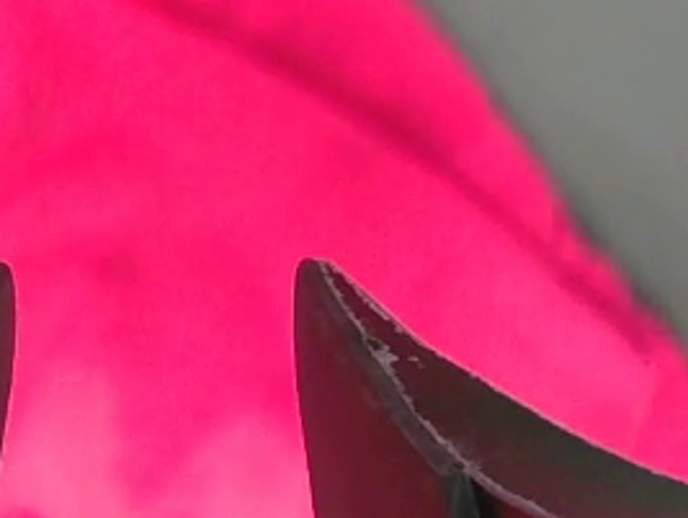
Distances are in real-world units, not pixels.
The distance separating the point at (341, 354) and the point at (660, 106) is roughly 111 mm.
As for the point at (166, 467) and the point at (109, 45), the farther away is the point at (166, 467).
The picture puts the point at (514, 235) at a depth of 197 mm.
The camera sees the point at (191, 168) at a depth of 181 mm.
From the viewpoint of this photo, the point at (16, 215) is 174 mm away.
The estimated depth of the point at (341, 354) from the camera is 111 mm.
